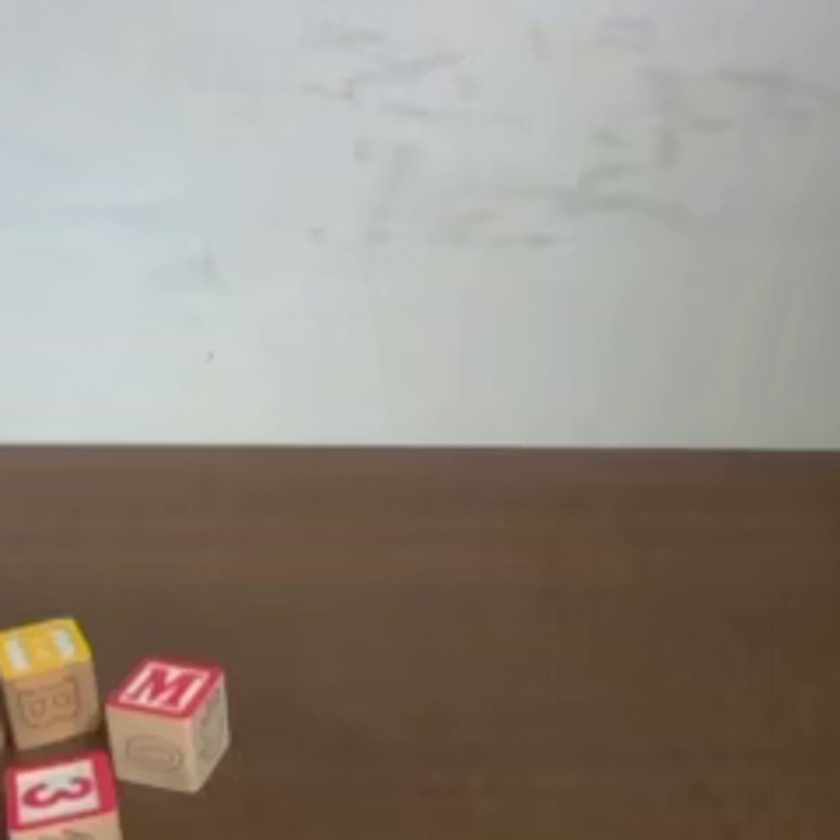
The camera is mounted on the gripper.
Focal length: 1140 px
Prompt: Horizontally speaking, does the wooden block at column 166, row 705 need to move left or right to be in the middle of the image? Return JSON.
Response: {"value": "right"}

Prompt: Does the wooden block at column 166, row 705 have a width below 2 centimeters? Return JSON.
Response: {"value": false}

